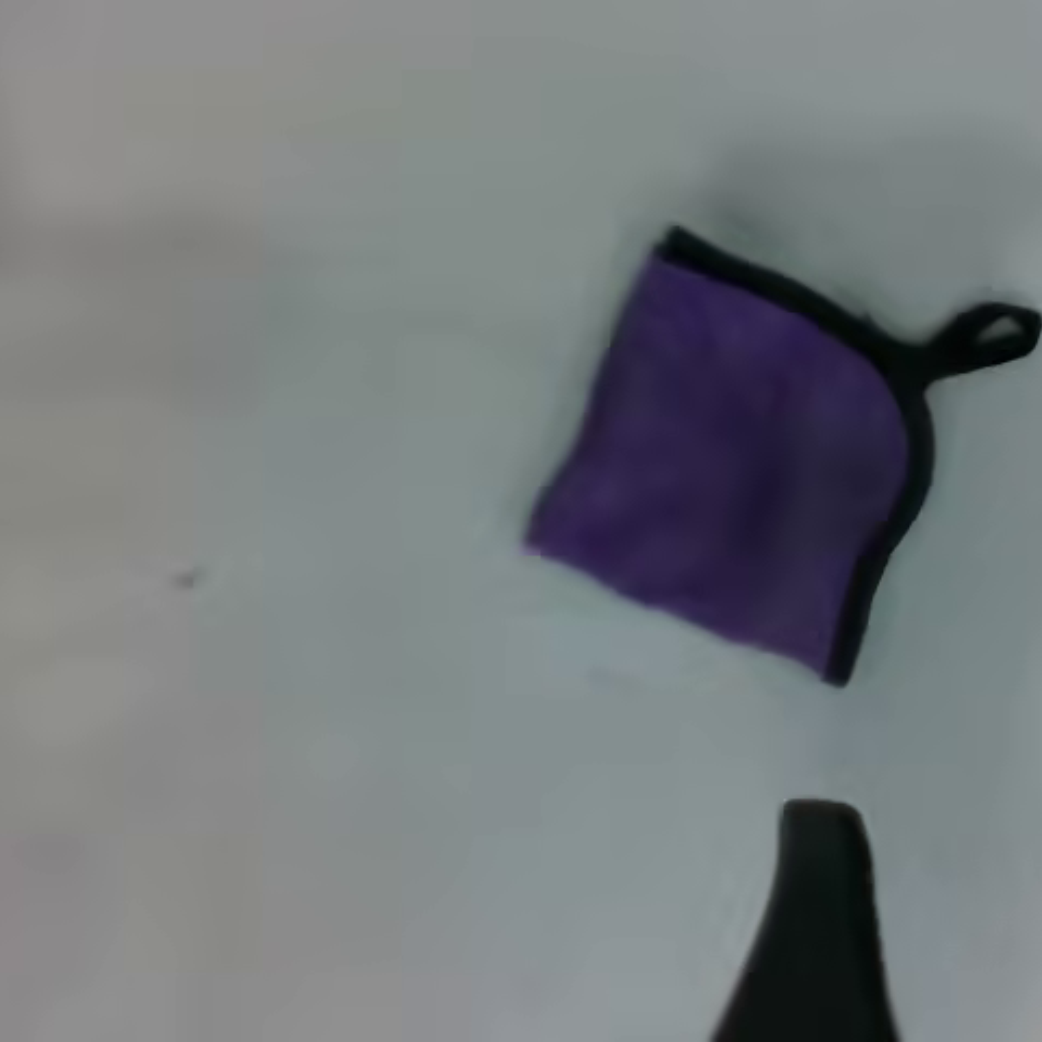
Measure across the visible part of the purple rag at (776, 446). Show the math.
Real size ≈ 11.3 cm
Opposite edges: (698, 623), (839, 306)
Size in pixels = √((839 - 698)² + (623 - 306)²) = 347 px
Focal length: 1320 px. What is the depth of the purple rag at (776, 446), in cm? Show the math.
Depth = focal length · real size / size in pixels = 1320 · 11.3 / 347 = 43.0 cm
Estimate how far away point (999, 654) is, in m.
0.45
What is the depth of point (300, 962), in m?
0.46
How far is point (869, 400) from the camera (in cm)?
42.7
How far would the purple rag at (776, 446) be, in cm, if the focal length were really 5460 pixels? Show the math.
Depth = focal length · real size / size in pixels = 5460 · 11.3 / 347 = 177.8 cm
